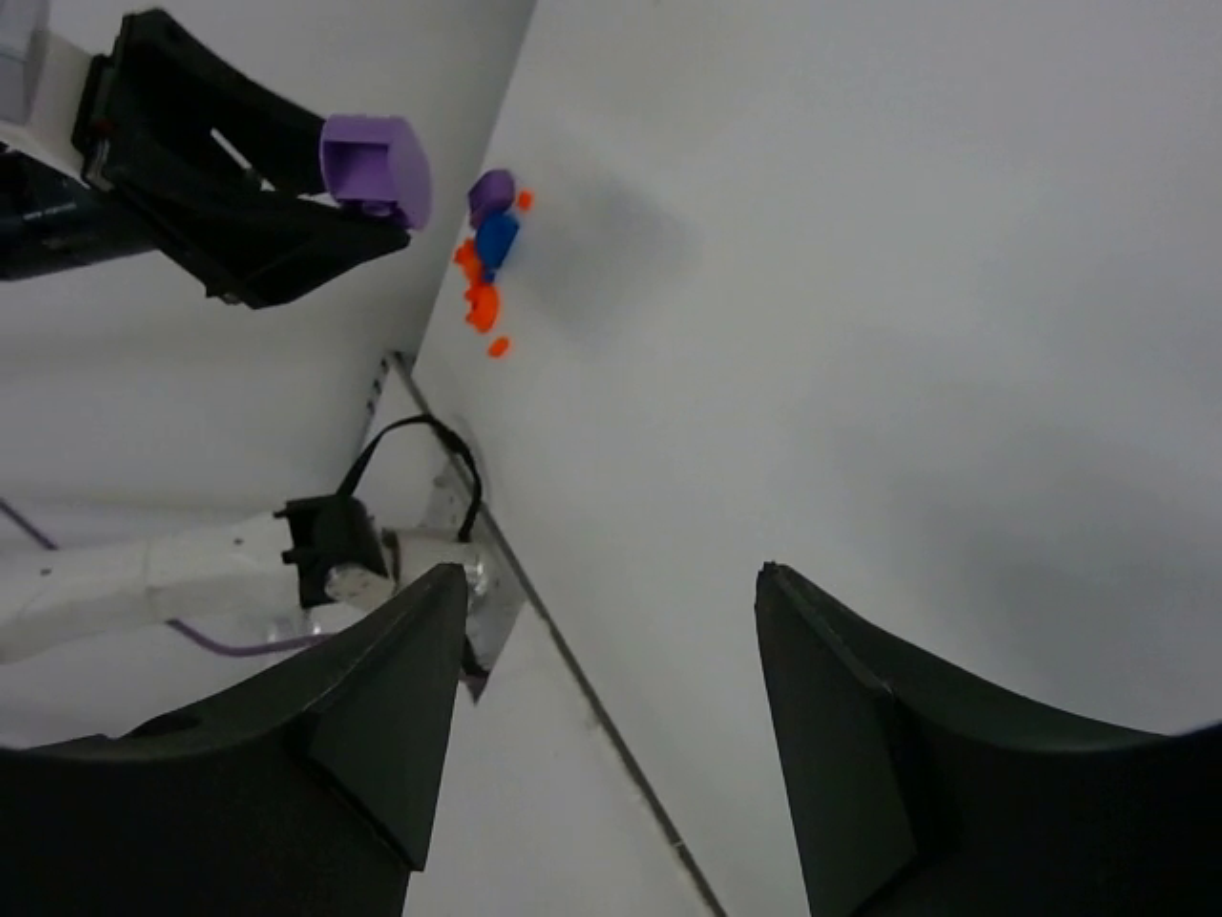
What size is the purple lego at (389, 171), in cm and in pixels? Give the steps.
Actual size ≈ 4.9 cm
Opposite edges: (323, 171), (428, 171)
Size in the image = 428 − 323 = 105 px
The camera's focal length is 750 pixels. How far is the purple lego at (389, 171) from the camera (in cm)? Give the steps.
Depth = focal length × actual size ÷ size in the image = 750 × 4.9 ÷ 105 = 35.0 cm
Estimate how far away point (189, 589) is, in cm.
54.4
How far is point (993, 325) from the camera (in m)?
0.334
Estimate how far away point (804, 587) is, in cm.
12.4
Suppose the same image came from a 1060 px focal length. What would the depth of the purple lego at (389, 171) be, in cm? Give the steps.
Depth = focal length × actual size ÷ size in the image = 1060 × 4.9 ÷ 105 = 49.5 cm
